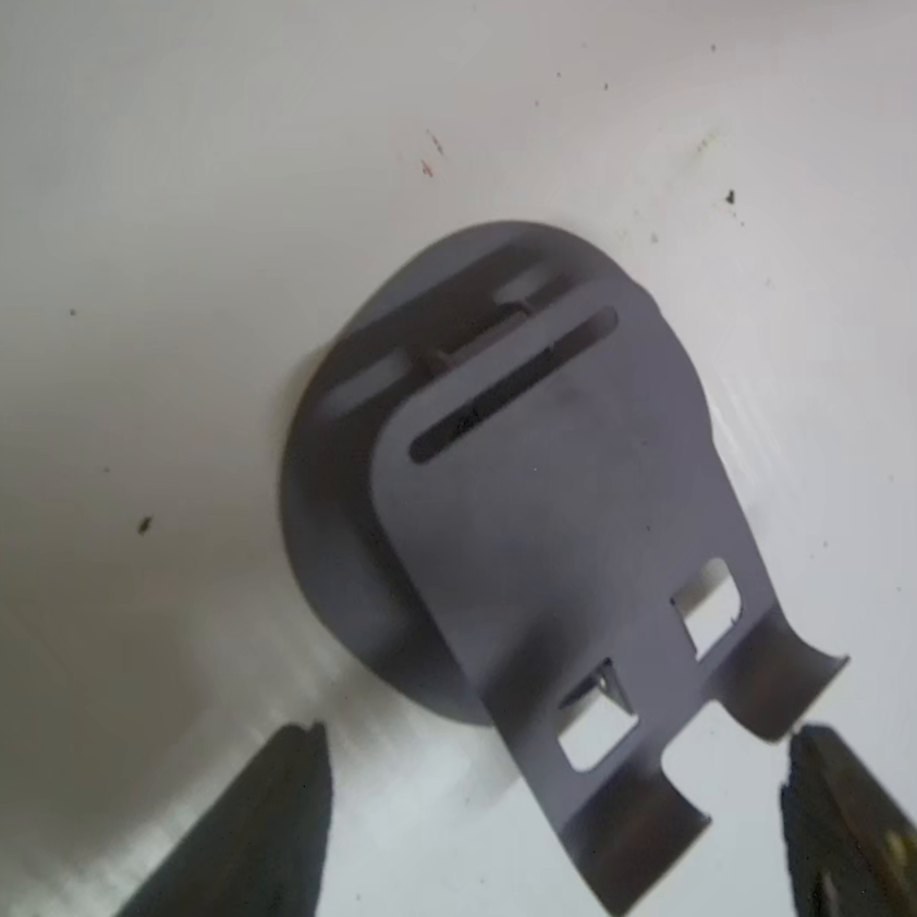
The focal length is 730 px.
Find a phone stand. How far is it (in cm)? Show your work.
Position in the image: (570, 512)
Edge pixels: (406, 696), (706, 400)
Span in pixels = sqrt((706 - 406)^2 + (696 - 400)^2) = 421 px
Real span ≈ 7.3 cm
Depth = focal length * real span / span in pixels = 730 * 7.3 / 421 = 12.7 cm
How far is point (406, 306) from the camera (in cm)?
12.7
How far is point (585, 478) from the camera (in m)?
0.123
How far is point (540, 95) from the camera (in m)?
0.138
